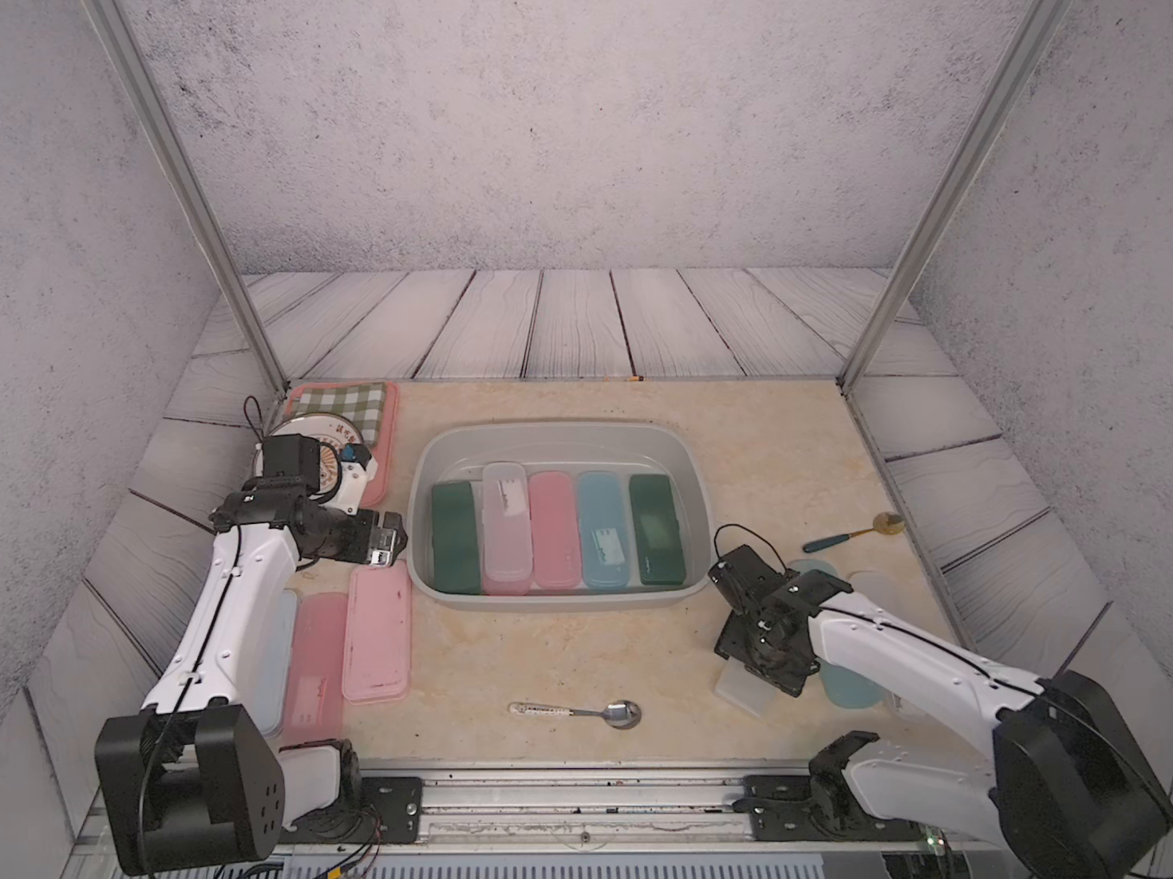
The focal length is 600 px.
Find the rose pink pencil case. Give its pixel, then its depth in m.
(314, 697), 0.824 m
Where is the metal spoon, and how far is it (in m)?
(626, 715), 0.796 m
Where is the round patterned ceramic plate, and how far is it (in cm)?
(329, 431), 112.1 cm
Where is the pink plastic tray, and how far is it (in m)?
(381, 455), 1.110 m
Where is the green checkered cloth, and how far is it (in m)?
(360, 403), 1.185 m
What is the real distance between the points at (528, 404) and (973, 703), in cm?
86.7
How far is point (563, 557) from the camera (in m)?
0.949
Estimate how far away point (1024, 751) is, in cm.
40.8
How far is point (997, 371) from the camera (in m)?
0.881
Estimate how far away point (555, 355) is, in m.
1.229
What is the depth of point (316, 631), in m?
0.879
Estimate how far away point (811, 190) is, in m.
0.967
